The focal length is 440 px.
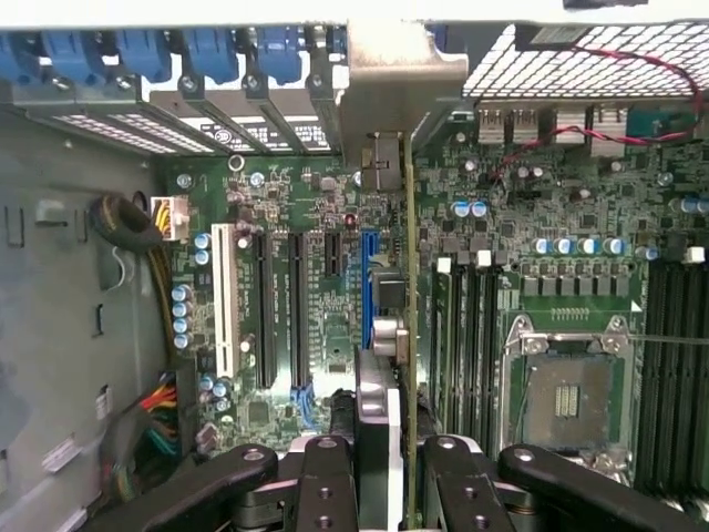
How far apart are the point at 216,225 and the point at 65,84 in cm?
10.6

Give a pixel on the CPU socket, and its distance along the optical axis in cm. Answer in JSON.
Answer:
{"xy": [569, 389], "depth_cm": 25.4}

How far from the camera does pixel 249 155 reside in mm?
244

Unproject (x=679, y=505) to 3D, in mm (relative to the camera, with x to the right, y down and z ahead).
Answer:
(187, 135, 248)

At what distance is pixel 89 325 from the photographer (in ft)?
0.62

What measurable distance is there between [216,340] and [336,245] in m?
0.08

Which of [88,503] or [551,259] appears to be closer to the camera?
[88,503]

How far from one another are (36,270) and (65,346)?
0.03 m

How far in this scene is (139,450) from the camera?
0.678 feet

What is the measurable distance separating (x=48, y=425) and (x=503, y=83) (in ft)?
0.74

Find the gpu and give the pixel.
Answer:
(411,288)

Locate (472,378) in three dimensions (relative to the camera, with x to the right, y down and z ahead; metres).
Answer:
(0.069, 0.062, 0.253)

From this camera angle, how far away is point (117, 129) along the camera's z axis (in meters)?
0.17

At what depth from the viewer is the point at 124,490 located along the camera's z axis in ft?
0.63

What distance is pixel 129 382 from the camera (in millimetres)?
220

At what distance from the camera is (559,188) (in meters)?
0.24

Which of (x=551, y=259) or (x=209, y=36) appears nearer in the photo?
(x=209, y=36)

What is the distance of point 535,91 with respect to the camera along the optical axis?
0.19m

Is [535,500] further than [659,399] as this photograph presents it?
No
